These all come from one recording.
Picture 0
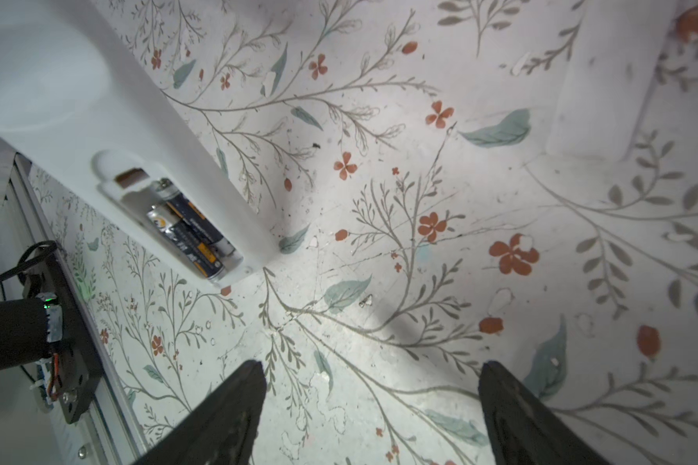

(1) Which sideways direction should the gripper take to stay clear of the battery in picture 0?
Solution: right
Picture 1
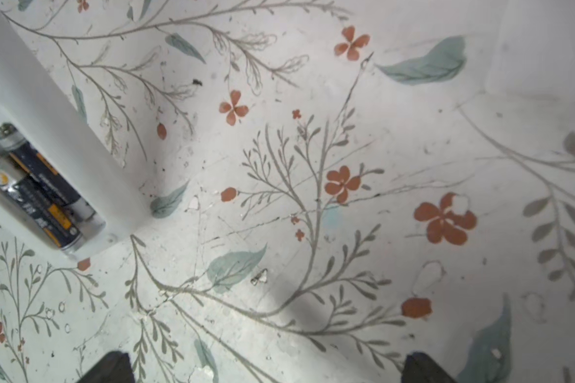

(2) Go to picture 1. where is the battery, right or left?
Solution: left
